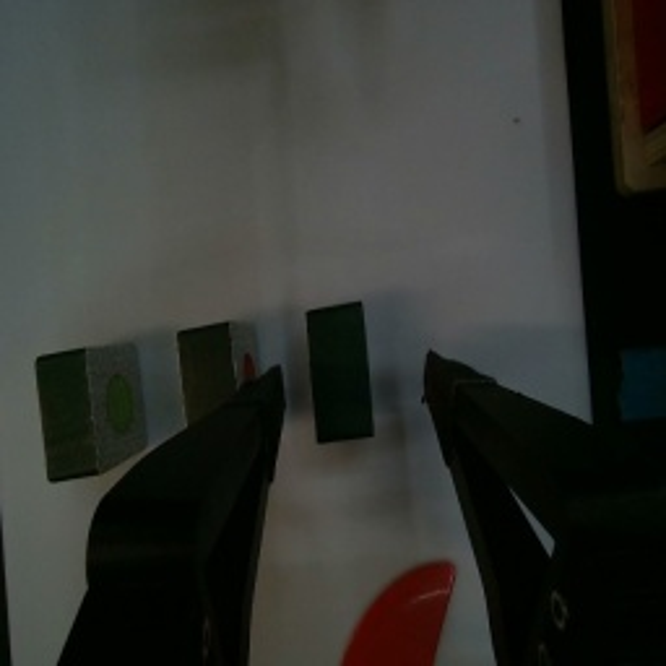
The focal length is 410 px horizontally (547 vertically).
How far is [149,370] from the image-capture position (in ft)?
0.609

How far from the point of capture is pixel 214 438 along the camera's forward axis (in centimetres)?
9.4

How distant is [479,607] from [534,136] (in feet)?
0.519

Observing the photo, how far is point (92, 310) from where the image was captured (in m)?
0.187

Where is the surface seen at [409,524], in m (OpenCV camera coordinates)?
(0.033, 0.064, 0.181)

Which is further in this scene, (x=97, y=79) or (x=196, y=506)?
(x=97, y=79)

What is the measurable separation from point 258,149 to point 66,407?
11.2 centimetres

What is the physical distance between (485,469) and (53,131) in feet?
0.702

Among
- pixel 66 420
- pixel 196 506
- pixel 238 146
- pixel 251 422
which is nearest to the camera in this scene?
pixel 196 506

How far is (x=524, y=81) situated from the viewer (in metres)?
0.179

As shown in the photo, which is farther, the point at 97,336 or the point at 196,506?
the point at 97,336

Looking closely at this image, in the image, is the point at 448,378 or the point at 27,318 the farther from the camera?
the point at 27,318

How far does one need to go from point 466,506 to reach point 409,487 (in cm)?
6.8

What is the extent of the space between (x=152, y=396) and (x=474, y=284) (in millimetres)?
151

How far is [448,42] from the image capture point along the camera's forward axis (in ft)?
0.591

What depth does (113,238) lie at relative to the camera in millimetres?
187

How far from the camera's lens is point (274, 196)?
0.184 metres

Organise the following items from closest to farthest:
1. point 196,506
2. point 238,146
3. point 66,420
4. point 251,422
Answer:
point 196,506 → point 251,422 → point 66,420 → point 238,146

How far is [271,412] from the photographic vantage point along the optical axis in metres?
0.128

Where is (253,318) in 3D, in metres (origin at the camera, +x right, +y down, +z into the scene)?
(-0.037, -0.005, 0.184)

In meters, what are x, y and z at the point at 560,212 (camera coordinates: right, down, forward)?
(0.099, -0.040, 0.178)

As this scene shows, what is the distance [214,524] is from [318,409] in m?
0.072

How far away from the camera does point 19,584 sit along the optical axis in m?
0.188
